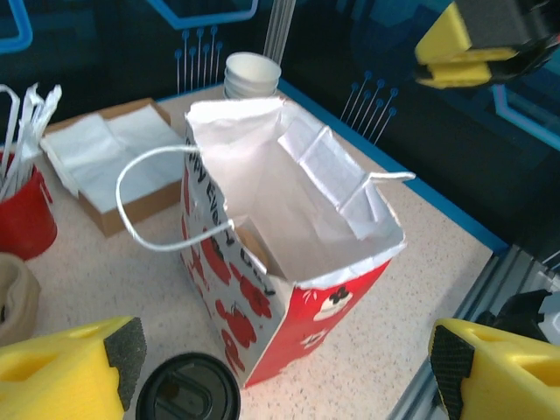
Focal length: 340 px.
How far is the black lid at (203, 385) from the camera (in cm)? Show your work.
Physical size ~ 8.2 cm
Edges: (143, 385), (237, 385)
Size in the image = 237 - 143 = 94 px
Depth = focal length * physical size / size in the image = 340 * 8.2 / 94 = 29.7 cm
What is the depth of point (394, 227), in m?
0.288
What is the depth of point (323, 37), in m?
0.802
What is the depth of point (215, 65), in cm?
81.9
